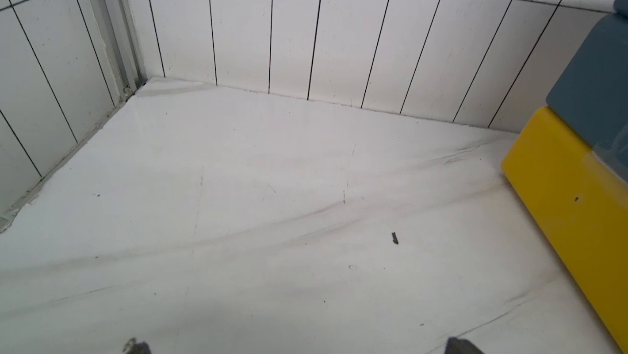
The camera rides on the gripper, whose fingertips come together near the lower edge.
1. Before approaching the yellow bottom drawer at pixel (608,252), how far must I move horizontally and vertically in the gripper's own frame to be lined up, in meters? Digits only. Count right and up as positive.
[0.224, -0.047]
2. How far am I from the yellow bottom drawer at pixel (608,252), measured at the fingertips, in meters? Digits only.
0.251
